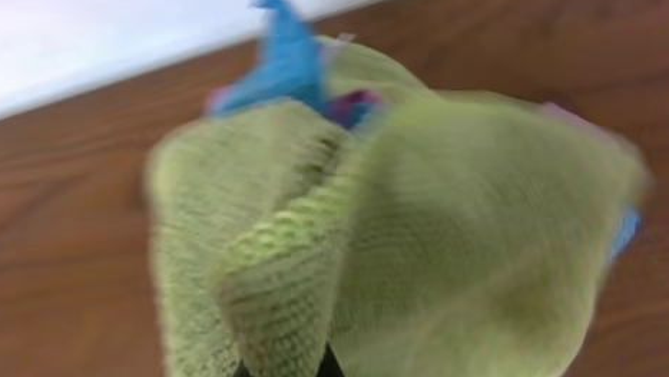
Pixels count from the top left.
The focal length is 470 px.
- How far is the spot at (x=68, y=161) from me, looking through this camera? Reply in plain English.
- The distance between the lens and the spot at (x=68, y=161) is 0.318m.
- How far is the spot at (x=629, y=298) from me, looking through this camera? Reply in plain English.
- The distance between the lens and the spot at (x=629, y=298) is 0.253m.
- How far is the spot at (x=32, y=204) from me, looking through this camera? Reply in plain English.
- The distance between the lens and the spot at (x=32, y=204) is 0.311m.
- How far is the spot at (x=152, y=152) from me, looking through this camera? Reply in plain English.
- The distance between the lens and the spot at (x=152, y=152) is 0.312m.
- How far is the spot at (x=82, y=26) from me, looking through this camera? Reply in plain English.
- The distance between the lens and the spot at (x=82, y=26) is 0.311m.
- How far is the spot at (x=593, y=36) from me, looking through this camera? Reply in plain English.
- The distance between the lens and the spot at (x=593, y=36) is 0.298m.
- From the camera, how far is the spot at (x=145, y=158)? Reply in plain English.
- The range from the camera to the spot at (x=145, y=158) is 0.311m.
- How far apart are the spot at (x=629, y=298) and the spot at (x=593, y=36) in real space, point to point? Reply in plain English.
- The spot at (x=593, y=36) lies at a distance from the spot at (x=629, y=298) of about 0.155m.
